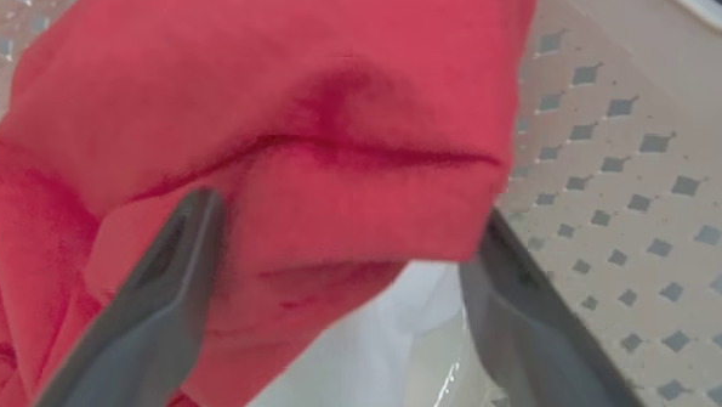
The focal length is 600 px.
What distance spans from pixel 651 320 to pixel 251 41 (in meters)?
0.124

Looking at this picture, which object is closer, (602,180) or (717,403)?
(717,403)

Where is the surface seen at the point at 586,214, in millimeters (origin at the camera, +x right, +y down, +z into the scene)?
(66, 3, 174)

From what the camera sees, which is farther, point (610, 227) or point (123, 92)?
point (610, 227)

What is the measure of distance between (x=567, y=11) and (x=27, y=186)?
0.138 metres

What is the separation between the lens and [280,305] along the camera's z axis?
0.350 ft

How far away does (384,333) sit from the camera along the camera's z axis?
0.134 meters

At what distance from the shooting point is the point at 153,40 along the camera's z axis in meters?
0.113

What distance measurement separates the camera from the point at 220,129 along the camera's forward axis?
0.348 ft

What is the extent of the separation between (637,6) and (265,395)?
0.119 metres

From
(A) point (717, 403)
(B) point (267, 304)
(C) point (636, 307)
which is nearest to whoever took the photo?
(B) point (267, 304)

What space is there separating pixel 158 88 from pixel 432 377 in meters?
0.149

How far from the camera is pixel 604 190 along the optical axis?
0.166m

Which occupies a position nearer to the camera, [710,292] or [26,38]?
[710,292]

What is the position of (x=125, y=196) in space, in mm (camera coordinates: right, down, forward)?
(-50, -2, 126)

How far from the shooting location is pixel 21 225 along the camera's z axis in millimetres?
144

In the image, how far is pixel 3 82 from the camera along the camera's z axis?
0.580 ft

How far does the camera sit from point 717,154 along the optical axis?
13.7 cm

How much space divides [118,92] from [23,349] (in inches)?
2.99

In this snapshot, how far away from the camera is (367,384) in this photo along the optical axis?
0.134 meters

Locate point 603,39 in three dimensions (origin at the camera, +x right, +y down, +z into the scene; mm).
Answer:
(59, -40, 141)

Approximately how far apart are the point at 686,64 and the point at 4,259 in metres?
0.169

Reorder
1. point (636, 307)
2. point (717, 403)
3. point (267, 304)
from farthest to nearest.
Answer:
1. point (636, 307)
2. point (717, 403)
3. point (267, 304)
